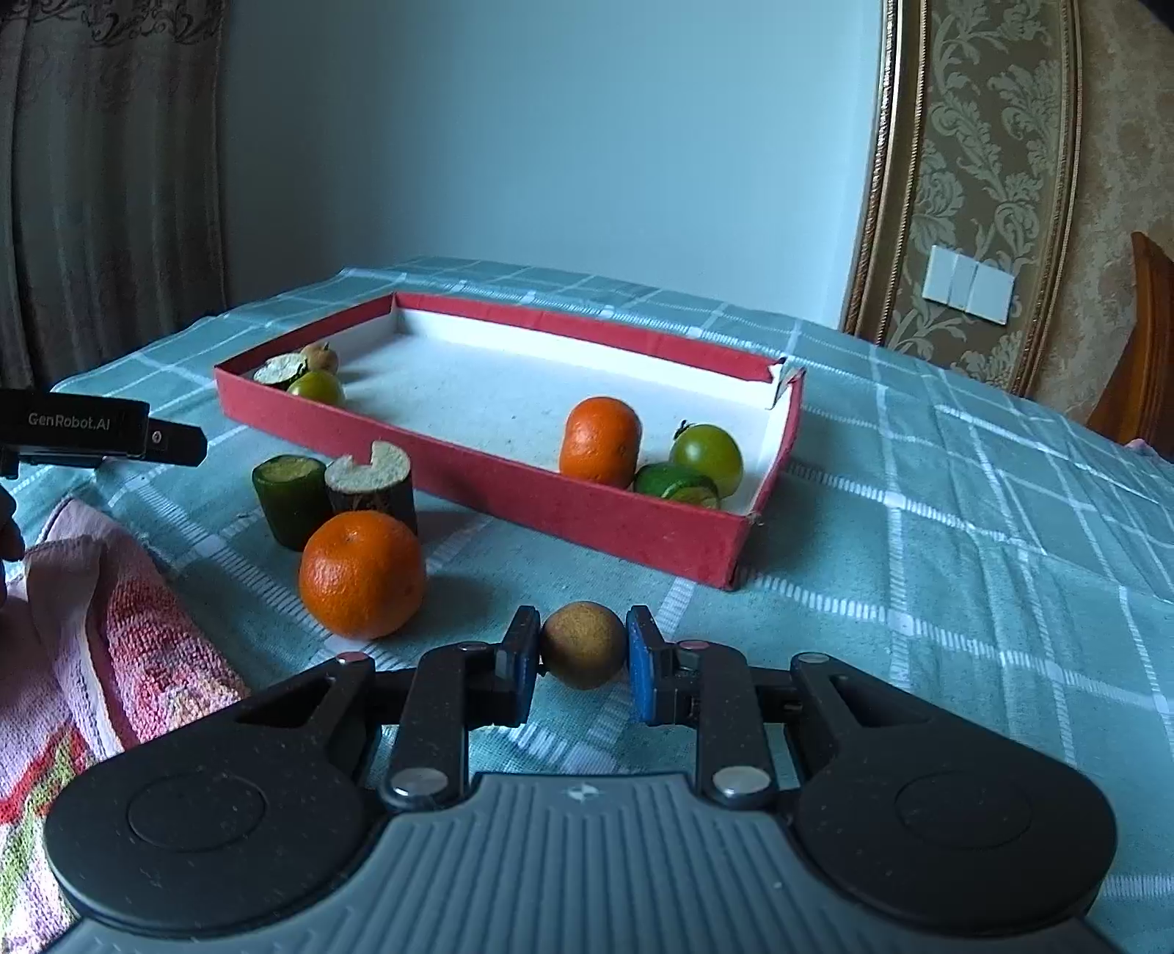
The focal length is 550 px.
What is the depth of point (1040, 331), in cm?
68.0
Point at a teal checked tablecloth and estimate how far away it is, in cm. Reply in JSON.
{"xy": [918, 529], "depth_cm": 25.3}
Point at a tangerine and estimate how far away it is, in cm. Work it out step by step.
Location: (600, 441)
Edges: (564, 432), (639, 448)
Size in pixels = √((639 - 564)² + (448 - 432)²) = 77 px
True size ≈ 3.3 cm
Depth = focal length × true size / size in pixels = 550 × 3.3 / 77 = 23.6 cm
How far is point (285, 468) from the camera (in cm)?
20.5
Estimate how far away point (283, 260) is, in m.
0.938
